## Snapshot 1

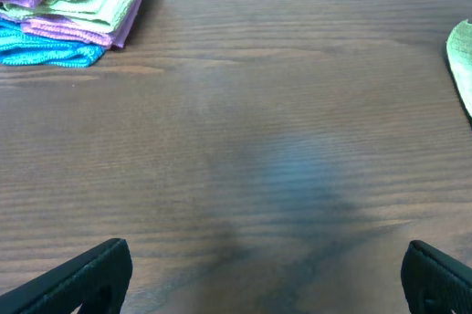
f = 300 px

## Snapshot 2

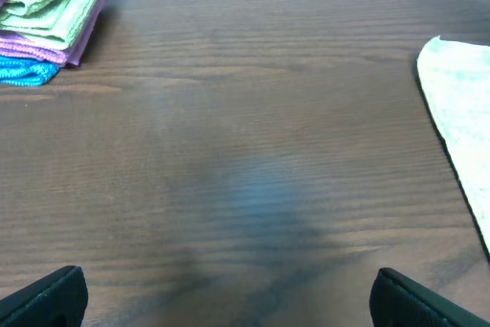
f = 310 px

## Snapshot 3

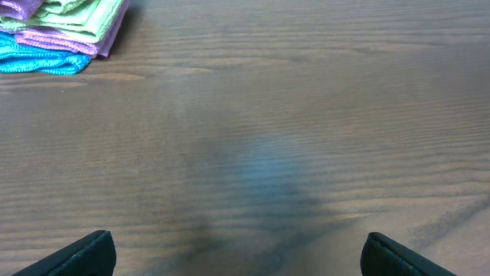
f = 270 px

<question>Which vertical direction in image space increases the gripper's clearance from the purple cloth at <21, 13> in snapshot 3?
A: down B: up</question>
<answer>A</answer>
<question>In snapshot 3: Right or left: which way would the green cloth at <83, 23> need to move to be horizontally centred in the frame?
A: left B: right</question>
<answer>B</answer>
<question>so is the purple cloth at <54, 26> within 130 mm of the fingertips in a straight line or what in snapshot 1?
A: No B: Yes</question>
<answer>A</answer>
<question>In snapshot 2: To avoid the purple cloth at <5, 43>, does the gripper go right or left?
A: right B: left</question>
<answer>A</answer>
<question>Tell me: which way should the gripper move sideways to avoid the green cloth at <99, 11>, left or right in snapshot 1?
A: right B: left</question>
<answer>A</answer>
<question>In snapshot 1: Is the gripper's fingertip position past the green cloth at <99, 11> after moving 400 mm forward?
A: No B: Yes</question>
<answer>B</answer>
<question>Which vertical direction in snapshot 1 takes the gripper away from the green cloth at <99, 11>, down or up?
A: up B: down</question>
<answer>B</answer>
